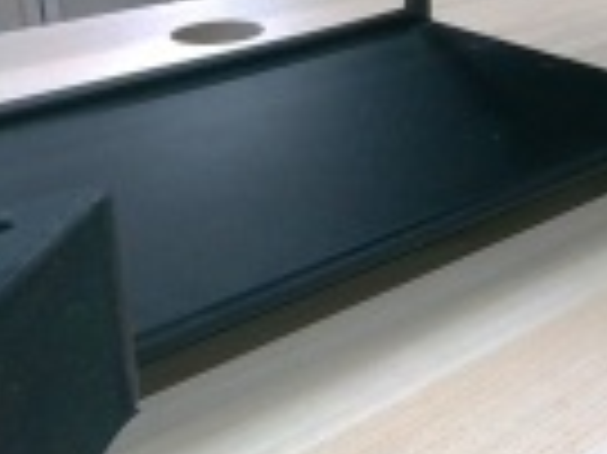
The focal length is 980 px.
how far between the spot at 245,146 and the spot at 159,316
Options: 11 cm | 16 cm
11 cm
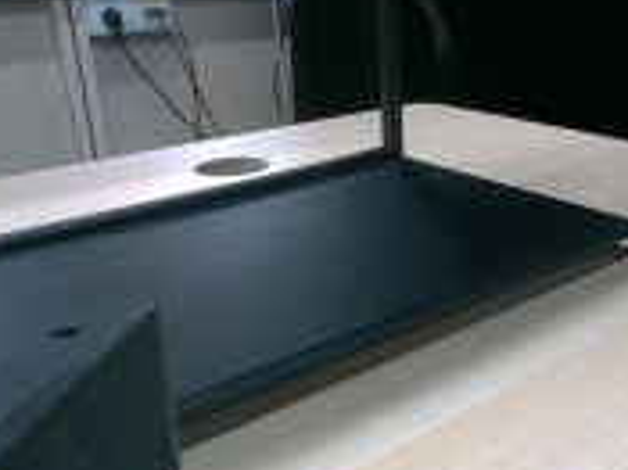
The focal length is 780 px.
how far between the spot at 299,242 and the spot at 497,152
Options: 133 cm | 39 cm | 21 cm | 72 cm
21 cm
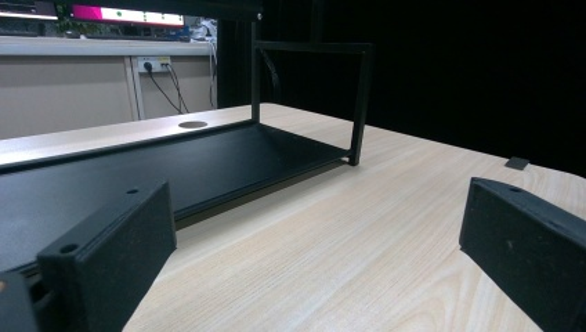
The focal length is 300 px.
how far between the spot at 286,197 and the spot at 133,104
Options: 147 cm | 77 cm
147 cm
